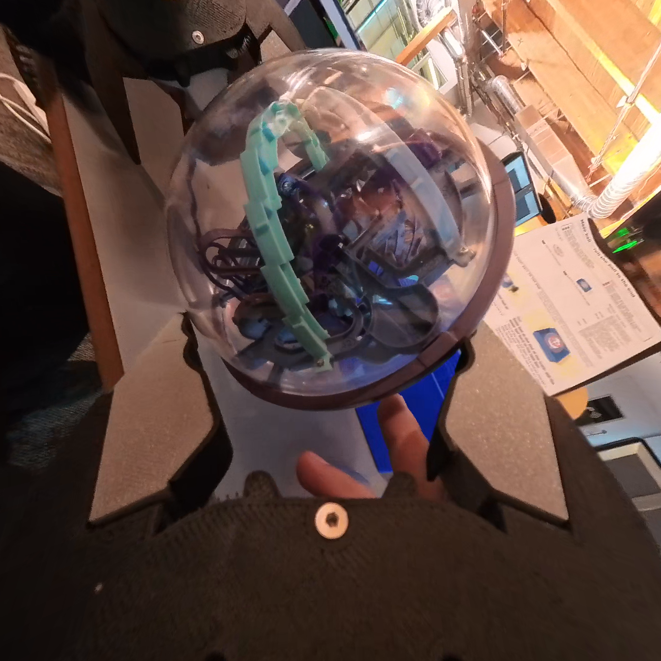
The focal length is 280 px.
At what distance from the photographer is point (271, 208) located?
3.68 inches

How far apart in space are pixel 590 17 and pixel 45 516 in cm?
552.9

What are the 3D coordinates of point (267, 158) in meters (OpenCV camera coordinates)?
(-0.021, -0.057, 0.093)

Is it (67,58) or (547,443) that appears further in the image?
(67,58)

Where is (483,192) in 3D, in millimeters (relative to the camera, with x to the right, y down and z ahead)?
(55, -50, 100)

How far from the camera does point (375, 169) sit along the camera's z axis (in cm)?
9.7

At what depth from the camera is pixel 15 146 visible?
2.881 feet

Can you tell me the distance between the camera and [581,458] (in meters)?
0.065

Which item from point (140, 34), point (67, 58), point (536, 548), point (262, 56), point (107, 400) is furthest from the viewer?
point (67, 58)

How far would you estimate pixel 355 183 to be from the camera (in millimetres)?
98

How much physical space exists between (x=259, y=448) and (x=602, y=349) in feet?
1.943

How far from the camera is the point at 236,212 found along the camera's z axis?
104 mm

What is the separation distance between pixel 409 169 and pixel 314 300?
0.056 meters

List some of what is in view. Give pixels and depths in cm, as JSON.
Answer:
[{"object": "instruction sheet", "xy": [579, 304], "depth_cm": 50.6}]

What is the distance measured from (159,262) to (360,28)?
7.206 meters

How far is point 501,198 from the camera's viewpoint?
0.101 m

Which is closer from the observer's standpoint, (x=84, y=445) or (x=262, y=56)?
(x=84, y=445)

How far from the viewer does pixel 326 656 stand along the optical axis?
0.036 meters
